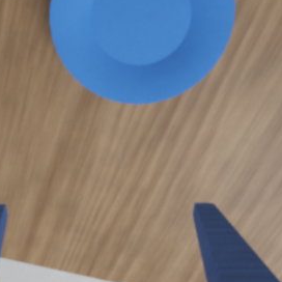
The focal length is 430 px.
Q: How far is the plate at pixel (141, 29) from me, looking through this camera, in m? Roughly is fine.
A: 0.35 metres
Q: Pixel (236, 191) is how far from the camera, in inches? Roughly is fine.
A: 18 inches
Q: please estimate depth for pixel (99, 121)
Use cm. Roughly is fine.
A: 39 centimetres
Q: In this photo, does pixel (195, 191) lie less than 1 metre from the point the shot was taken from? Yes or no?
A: yes
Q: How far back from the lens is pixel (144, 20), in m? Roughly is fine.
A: 0.34 metres
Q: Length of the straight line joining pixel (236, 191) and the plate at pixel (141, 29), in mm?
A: 200 millimetres
